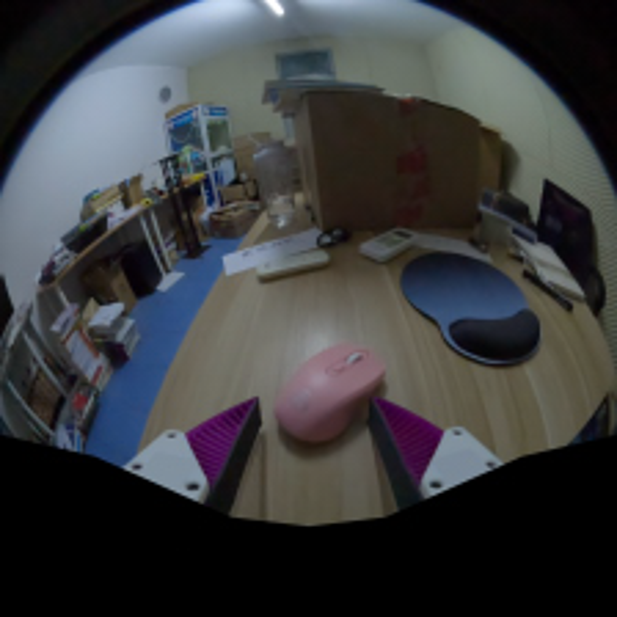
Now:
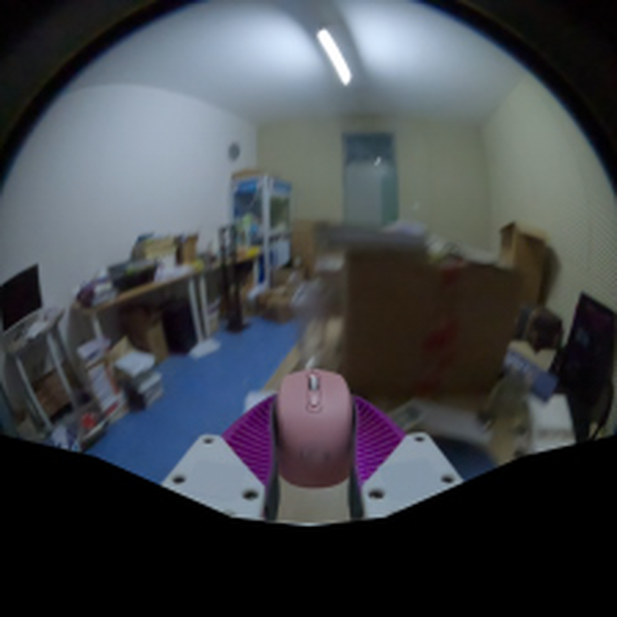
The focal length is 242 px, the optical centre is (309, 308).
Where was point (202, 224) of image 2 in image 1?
[143, 165]
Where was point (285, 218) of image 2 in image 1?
[225, 141]
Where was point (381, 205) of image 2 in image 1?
hidden
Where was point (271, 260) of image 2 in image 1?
[217, 180]
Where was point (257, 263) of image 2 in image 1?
[204, 186]
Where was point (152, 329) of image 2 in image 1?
[115, 278]
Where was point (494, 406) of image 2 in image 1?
[482, 238]
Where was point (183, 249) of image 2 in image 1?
[129, 193]
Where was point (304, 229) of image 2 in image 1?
[246, 144]
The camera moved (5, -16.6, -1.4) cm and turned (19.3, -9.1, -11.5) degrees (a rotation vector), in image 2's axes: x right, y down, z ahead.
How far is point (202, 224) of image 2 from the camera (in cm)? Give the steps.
Same point in image 1: (143, 165)
Lens distortion: too large to triangulate
Depth by eye: about 276.5 cm
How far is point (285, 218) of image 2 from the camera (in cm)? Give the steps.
Same point in image 1: (225, 141)
Lens distortion: too large to triangulate
Depth by eye: about 359.0 cm
